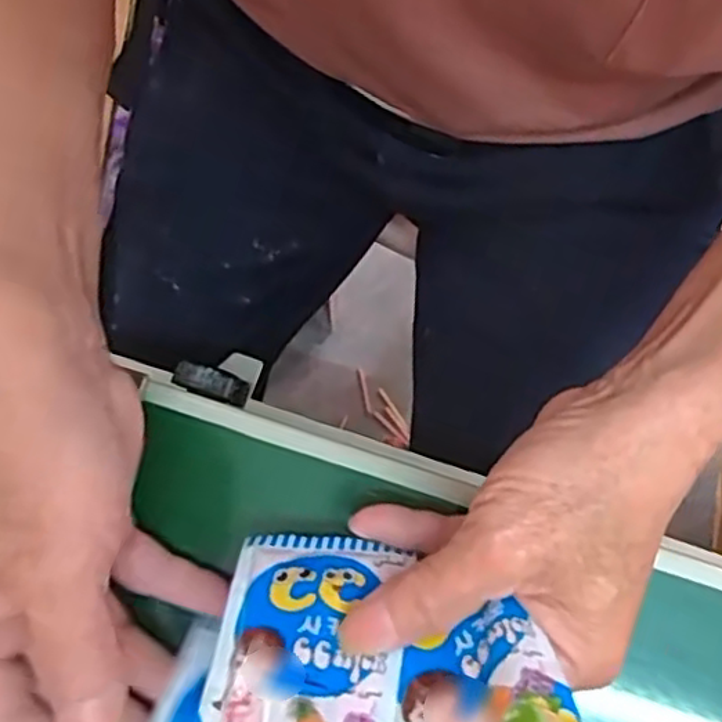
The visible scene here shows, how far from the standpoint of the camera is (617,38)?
0.894 ft

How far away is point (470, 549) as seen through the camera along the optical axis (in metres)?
0.249

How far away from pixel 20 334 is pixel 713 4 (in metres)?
0.232

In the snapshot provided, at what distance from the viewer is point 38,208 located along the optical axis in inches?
11.17

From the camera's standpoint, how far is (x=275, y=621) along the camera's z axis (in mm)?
279

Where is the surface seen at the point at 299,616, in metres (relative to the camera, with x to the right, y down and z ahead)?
(-0.019, 0.087, 0.278)

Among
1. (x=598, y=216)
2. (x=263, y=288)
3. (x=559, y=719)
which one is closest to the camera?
(x=559, y=719)

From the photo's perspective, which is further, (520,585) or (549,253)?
(549,253)

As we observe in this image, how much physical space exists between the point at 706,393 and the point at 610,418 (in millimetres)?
32

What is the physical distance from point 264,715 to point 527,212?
33.7cm

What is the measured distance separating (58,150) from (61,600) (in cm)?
15.4

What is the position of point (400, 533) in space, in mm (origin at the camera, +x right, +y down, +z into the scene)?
(17, 66, 305)

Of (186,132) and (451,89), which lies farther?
(186,132)

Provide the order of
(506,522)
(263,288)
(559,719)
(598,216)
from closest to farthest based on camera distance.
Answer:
(559,719)
(506,522)
(598,216)
(263,288)

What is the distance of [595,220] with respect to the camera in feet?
1.555

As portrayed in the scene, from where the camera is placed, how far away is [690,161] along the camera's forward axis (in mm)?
423

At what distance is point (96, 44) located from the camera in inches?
12.90

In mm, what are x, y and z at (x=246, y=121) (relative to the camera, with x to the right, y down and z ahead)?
(-66, -148, 505)

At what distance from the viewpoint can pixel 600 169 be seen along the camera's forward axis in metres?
0.460

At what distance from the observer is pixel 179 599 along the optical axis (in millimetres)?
327

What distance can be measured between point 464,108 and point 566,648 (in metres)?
0.241

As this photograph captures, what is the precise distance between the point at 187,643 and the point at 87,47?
23.2 cm
